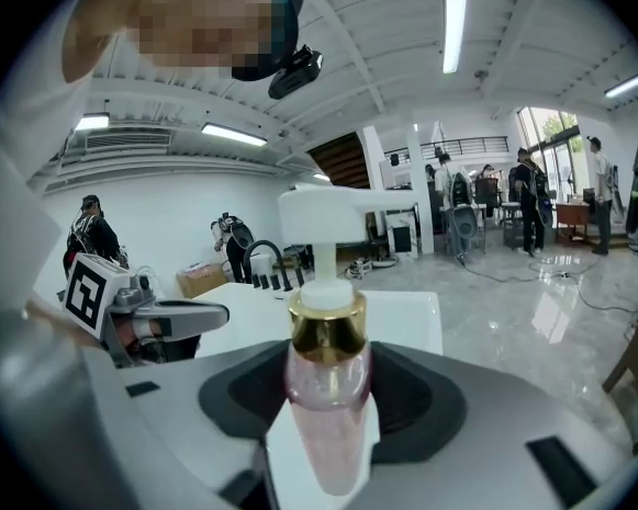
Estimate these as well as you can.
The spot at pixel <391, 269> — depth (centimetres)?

233.9 centimetres, roughly.

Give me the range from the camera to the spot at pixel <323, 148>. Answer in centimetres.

Depth: 361.4 centimetres.

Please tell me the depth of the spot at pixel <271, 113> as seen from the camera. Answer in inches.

Estimated at 87.4 inches.

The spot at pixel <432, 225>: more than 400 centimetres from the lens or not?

no

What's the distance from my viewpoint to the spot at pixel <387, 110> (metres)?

The spot at pixel <387, 110> sits about 2.255 metres away.

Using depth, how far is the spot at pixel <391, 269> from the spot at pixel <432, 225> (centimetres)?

116.3 centimetres

